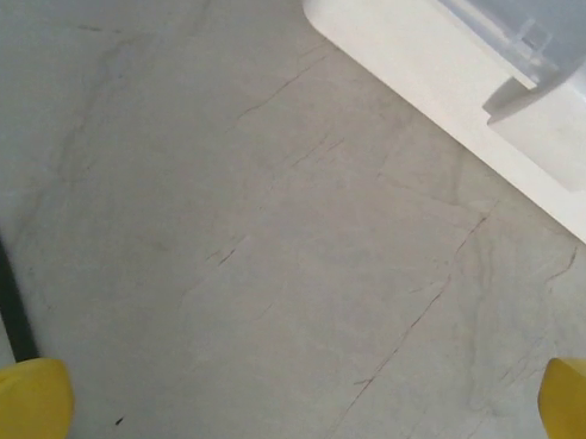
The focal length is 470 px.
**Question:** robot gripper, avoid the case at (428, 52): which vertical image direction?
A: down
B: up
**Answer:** A

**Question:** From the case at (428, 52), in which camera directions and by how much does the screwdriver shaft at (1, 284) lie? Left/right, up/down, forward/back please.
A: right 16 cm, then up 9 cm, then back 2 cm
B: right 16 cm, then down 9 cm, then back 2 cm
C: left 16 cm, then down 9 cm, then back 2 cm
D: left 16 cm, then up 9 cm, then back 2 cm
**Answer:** C

